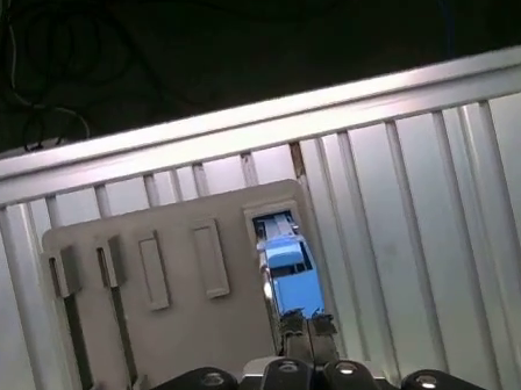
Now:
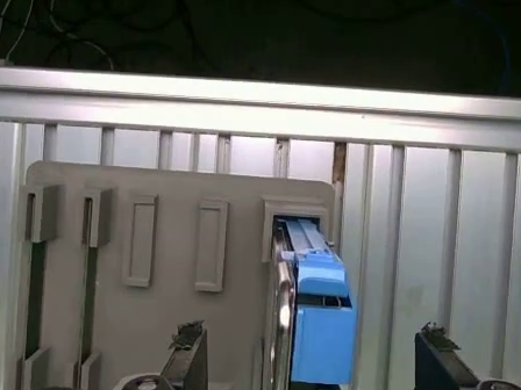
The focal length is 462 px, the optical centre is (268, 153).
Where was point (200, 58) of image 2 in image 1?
[165, 93]
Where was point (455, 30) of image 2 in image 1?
[391, 2]
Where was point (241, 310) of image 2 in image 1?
[251, 304]
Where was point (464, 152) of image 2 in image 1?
[397, 121]
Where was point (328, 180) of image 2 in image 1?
[292, 176]
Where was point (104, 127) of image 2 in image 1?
[95, 186]
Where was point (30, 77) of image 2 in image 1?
[20, 163]
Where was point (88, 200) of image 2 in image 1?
[100, 249]
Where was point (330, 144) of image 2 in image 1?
[286, 146]
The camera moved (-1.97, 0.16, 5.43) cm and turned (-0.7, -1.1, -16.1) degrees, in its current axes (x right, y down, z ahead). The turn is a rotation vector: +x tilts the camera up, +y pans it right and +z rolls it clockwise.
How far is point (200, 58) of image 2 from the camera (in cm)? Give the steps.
In image 1: (165, 93)
Lens distortion: small
With the camera's turn undone = (165, 93) rotated by (0.7, 1.1, 16.1) degrees = (195, 63)
Shift in x = 195 - 200 = -5 px, too small to triangulate
Depth by eye ≈ 114.3 cm
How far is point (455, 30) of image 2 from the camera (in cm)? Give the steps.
In image 1: (391, 2)
Lens distortion: small
With the camera's turn undone = (391, 2) rotated by (0.7, 1.1, 16.1) degrees = (439, 37)
Shift in x = 439 - 455 = -16 px
Pixels from centre = 439 - 268 = 171 px
Depth = (focal length · move right - pixels from centre · move ahead) / shift = (462 · (-1.97) - 171 · 5.43) / (-16) = (-910.14 - 928.53) / (-16) = -1838.67 / (-16) = 114.9 cm
